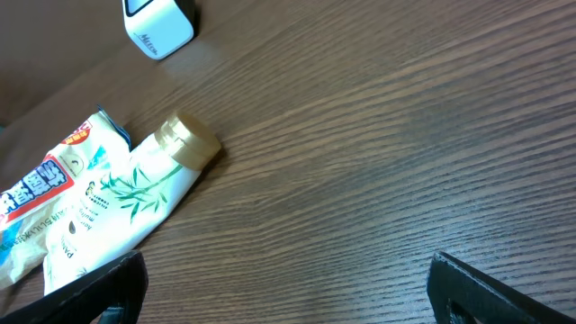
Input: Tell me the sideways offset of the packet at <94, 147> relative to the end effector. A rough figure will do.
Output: 22 cm to the left.
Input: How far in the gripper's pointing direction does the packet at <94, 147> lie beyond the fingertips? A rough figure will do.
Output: 23 cm.
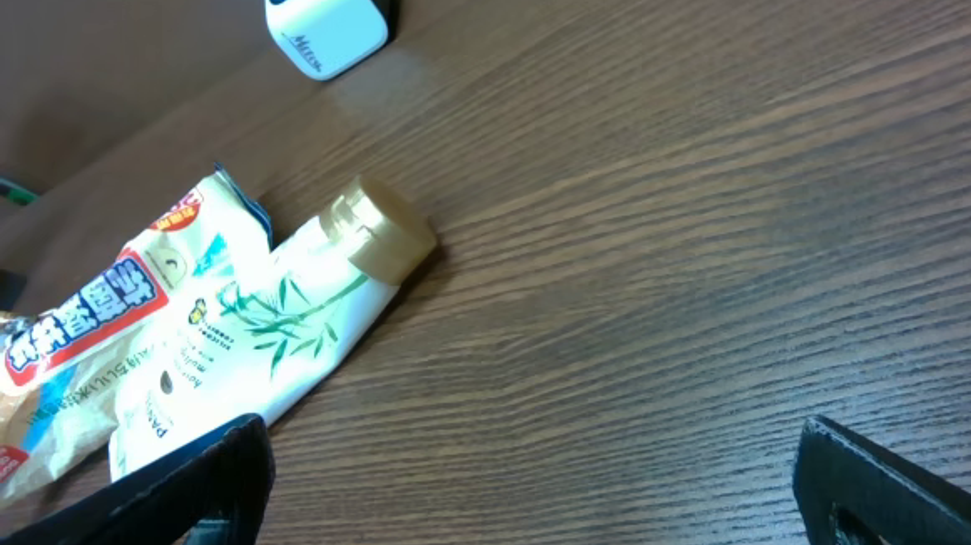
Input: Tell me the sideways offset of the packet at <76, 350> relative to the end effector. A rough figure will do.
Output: 25 cm to the left.
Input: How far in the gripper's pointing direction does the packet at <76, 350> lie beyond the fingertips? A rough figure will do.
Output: 17 cm.
